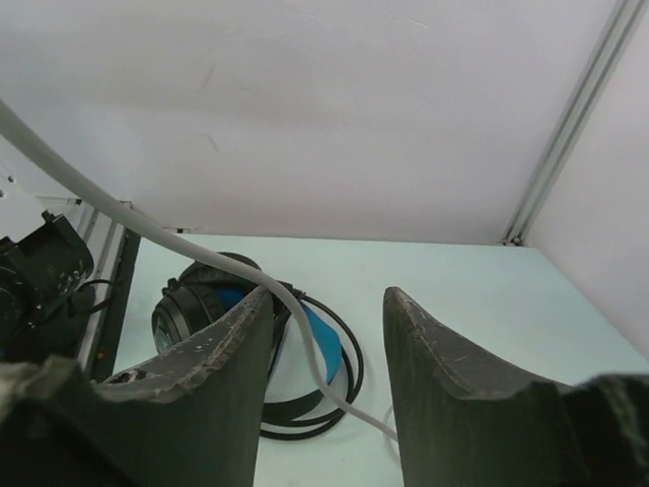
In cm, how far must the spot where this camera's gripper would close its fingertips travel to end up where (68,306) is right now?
38.4

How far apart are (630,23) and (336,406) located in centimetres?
71.6

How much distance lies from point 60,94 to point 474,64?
60.2cm

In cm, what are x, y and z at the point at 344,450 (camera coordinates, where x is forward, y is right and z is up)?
(41.9, 1.9, -20.0)

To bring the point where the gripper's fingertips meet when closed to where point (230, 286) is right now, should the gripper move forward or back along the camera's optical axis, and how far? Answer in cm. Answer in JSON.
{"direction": "forward", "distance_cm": 28.7}

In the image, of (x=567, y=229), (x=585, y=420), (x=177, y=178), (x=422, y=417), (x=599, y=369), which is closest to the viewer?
(x=585, y=420)

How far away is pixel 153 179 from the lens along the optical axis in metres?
0.684

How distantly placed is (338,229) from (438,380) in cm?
73.4

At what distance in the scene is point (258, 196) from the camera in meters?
0.736

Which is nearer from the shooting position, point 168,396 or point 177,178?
point 168,396

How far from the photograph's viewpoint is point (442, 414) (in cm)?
7.2

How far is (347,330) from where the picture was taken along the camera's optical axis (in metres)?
0.497

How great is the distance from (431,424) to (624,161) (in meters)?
0.760

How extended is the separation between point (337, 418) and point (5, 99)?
0.588 m

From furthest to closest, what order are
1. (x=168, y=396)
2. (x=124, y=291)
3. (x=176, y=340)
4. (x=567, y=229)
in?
1. (x=567, y=229)
2. (x=124, y=291)
3. (x=176, y=340)
4. (x=168, y=396)

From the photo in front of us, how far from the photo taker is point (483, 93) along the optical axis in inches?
27.86

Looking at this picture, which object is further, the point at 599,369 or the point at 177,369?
the point at 599,369

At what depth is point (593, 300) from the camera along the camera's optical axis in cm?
71.4

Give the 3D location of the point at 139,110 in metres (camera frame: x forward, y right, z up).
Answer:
(0.619, -0.263, 0.190)

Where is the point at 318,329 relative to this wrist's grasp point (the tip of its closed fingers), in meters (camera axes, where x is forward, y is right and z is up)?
(0.349, -0.007, -0.080)

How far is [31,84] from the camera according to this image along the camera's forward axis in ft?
1.883

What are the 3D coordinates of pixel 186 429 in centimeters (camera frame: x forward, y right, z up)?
(6.3, -2.0, -2.7)

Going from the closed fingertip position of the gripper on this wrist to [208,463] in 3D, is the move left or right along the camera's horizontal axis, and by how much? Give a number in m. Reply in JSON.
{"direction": "left", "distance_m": 0.020}

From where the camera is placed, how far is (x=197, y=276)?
0.449 m

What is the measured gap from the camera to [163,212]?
719 mm

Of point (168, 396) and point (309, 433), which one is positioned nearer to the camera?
point (168, 396)

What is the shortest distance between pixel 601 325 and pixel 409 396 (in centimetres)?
70.1
